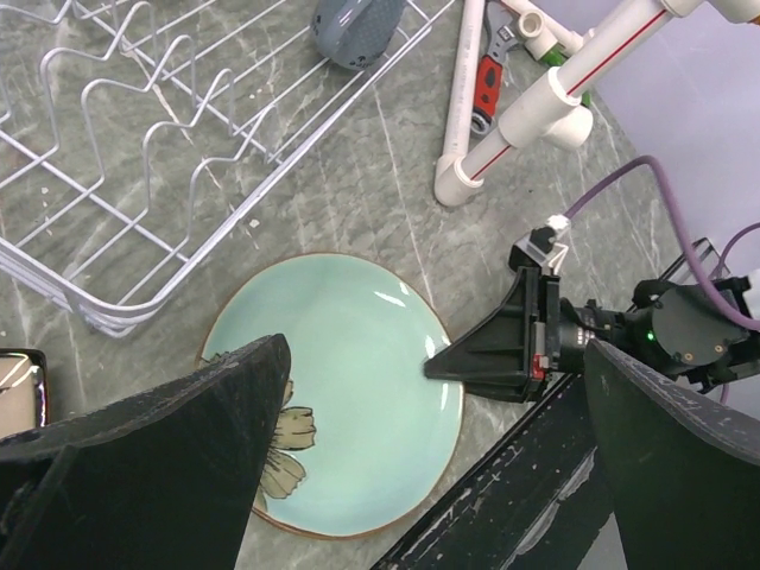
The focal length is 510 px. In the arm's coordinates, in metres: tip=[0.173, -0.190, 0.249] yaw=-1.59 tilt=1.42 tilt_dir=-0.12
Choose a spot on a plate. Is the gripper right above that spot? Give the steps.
Plate: pixel (367, 428)
Where the gripper would land: (240, 464)
Error right in the picture ≈ 0.084 m
Error up in the picture ≈ 0.035 m
Picture right, in the arm's axes = (cos(yaw), sin(yaw)) = (cos(-1.59), sin(-1.59)) = (-0.019, -1.000)
Picture up, in the arm's axes = (-sin(yaw), cos(yaw)) = (1.000, -0.019)
Move = error right · picture right + error up · picture up = 0.084 · (-0.019, -1.000) + 0.035 · (1.000, -0.019) = (0.033, -0.085) m
Target = tip + move = (0.173, -0.190) + (0.033, -0.085) = (0.206, -0.275) m
Length of the move = √(0.033² + (-0.085)²) = 0.091 m
Lined up (within 0.02 m)? 0.091 ≥ 0.02, so no
